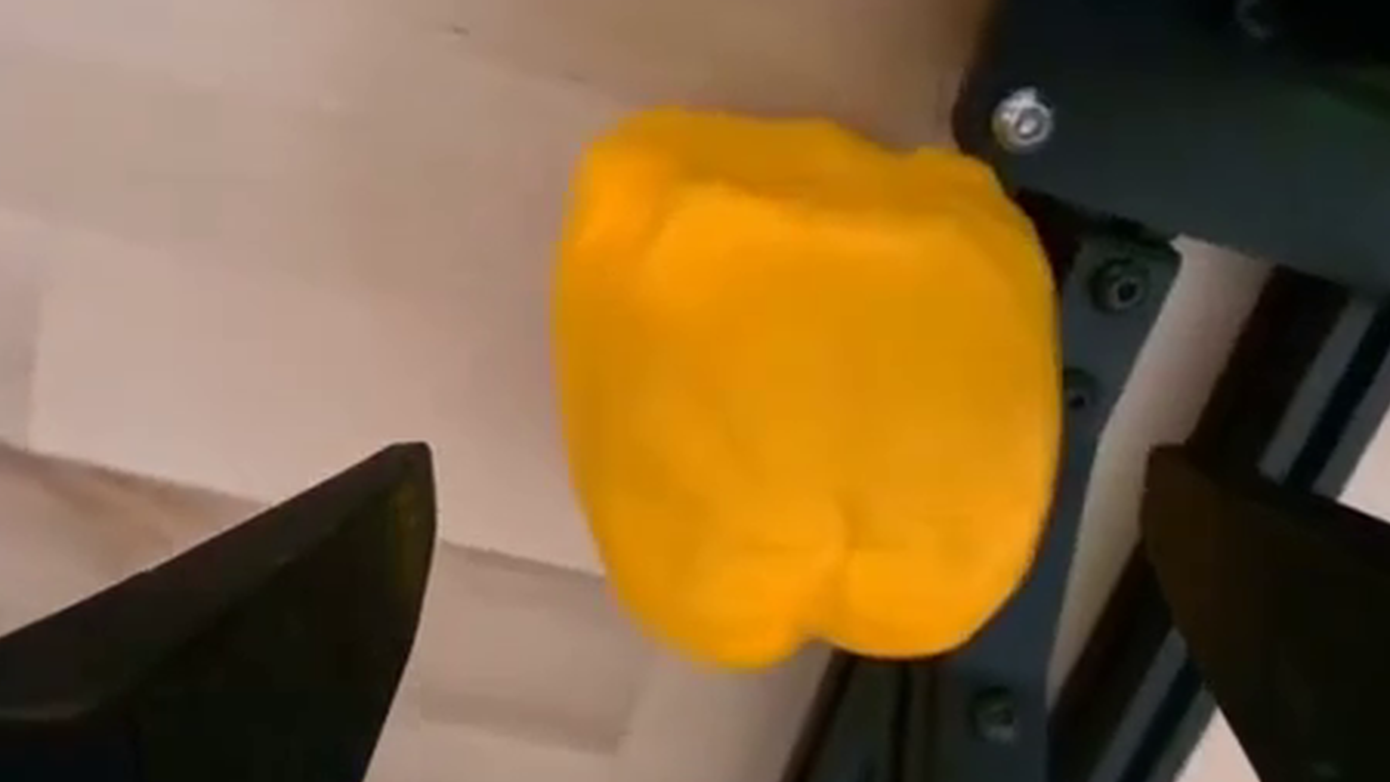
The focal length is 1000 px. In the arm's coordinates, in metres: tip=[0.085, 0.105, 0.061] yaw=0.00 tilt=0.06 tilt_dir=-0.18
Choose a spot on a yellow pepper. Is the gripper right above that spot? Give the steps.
Yellow pepper: pixel (807, 378)
Going straight down, the gripper lands at: (786, 420)
Offset right in the image: about 0.003 m
Offset up in the image: about 0.005 m
Image right, in the arm's axes = (cos(yaw), sin(yaw)) = (cos(0.00), sin(0.00)) = (1.000, 0.000)
Image up, in the arm's axes = (-sin(yaw), cos(yaw)) = (0.000, 1.000)
Move = offset right * image right + offset up * image up = 0.003 * (1.000, 0.000) + 0.005 * (0.000, 1.000) = (0.003, 0.005) m
Goal = tip + move = (0.085, 0.105) + (0.003, 0.005) = (0.088, 0.110) m
Length of the move = sqrt(0.003^2 + 0.005^2) = 0.006 m
Lined up (within 0.02 m)? 0.006 < 0.02, so yes
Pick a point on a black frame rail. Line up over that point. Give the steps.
Black frame rail: pixel (1332, 384)
Going straight down, the gripper lands at: (786, 420)
Offset right in the image: about 0.109 m
Offset up in the image: about -0.022 m (measured parallel to the ground, though from here the point appears above the landing spot)
Image right, in the arm's axes = (cos(yaw), sin(yaw)) = (cos(0.00), sin(0.00)) = (1.000, 0.000)
Image up, in the arm's axes = (-sin(yaw), cos(yaw)) = (0.000, 1.000)
Move = offset right * image right + offset up * image up = 0.109 * (1.000, 0.000) + (-0.022) * (0.000, 1.000) = (0.109, -0.022) m
Goal = tip + move = (0.085, 0.105) + (0.109, -0.022) = (0.194, 0.083) m
Length of the move = sqrt(0.109^2 + (-0.022)^2) = 0.111 m
Lined up to begin with (within 0.02 m)? 0.111 >= 0.02, so no
